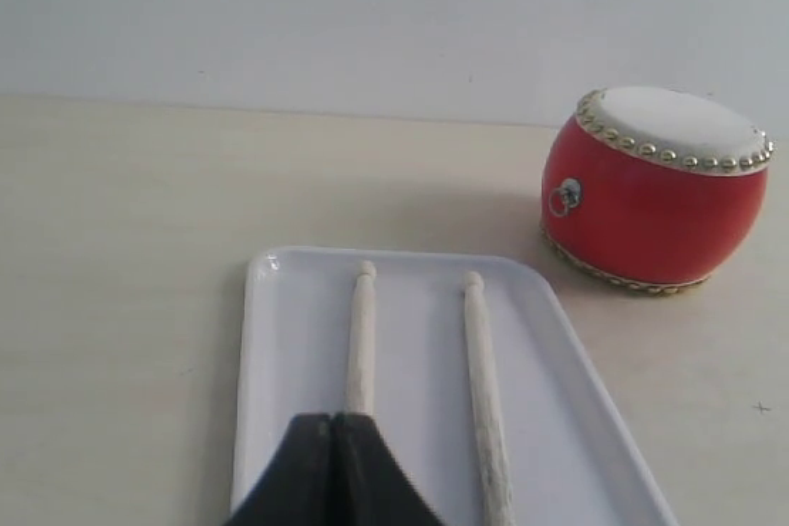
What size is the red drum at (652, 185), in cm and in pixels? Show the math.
Actual size ≈ 14.2 cm
Opposite edges: (616, 285), (686, 94)
Apparent size = √((686 − 616)² + (285 − 94)²) = 203 px
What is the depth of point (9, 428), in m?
0.332
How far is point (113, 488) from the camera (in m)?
0.311
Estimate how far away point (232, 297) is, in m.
0.428
